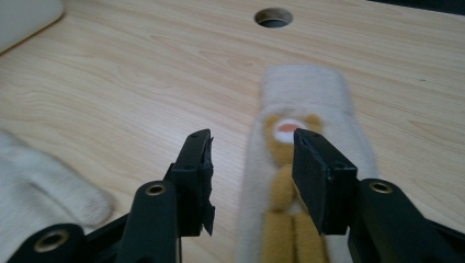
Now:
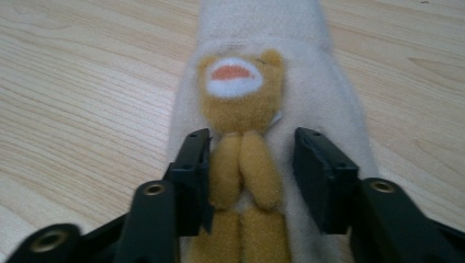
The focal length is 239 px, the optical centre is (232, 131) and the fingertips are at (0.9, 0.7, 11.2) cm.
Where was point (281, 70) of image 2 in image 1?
[319, 128]
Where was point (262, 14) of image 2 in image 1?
[306, 89]
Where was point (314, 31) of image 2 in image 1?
[340, 101]
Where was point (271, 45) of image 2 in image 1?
[312, 110]
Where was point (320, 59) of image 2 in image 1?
[345, 120]
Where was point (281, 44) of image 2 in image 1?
[319, 109]
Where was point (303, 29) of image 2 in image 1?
[333, 99]
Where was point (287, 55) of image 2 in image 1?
[323, 117]
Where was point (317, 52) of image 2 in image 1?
[343, 115]
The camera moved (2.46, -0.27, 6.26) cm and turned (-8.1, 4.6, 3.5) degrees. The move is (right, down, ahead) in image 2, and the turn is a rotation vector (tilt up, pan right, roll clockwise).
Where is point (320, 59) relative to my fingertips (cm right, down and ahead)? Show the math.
Match in image 1: (345, 120)
Lens distortion: small
With the camera's turn undone = (345, 120) rotated by (8.1, -4.6, -3.5) degrees = (322, 80)
Parallax in y = 80 - 59 = 21 px
Pixels from centre = 80 - 131 = -51 px
Depth = (focal length * move down - pixels from centre * move ahead) / parallax = (239 * (-0.27) - (-51) * 6.26) / 21 = (-64.53 - (-319.26)) / 21 = 254.73 / 21 = 12.1 cm
Right of the camera = (x - centre x) * depth / focal length = (320 - 232) * 12.1 / 239 = 4.5 cm
Down from the camera = (y - centre y) * depth / focal length = (59 - 131) * 12.1 / 239 = -3.6 cm
From the fingertips = (right, down, depth) - fingertips = (4.5, -3.6, 12.1) - (0.9, 0.7, 11.2) = (3.6, -4.3, 0.9) cm
Is that point where the fingertips would close? no
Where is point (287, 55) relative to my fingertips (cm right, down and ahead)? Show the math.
Match in image 1: (323, 117)
Lens distortion: small
With the camera's turn undone = (323, 117) rotated by (8.1, -4.6, -3.5) degrees = (301, 78)
Parallax in y = 78 - 55 = 23 px
Pixels from centre = 78 - 131 = -53 px
Depth = (focal length * move down - pixels from centre * move ahead) / parallax = (239 * (-0.27) - (-53) * 6.26) / 23 = (-64.53 - (-331.78)) / 23 = 267.25 / 23 = 11.6 cm
Right of the camera = (x - centre x) * depth / focal length = (287 - 232) * 11.6 / 239 = 2.7 cm
Down from the camera = (y - centre y) * depth / focal length = (55 - 131) * 11.6 / 239 = -3.7 cm
From the fingertips = (right, down, depth) - fingertips = (2.7, -3.7, 11.6) - (0.9, 0.7, 11.2) = (1.8, -4.4, 0.4) cm
Is that point where the fingertips would close? no
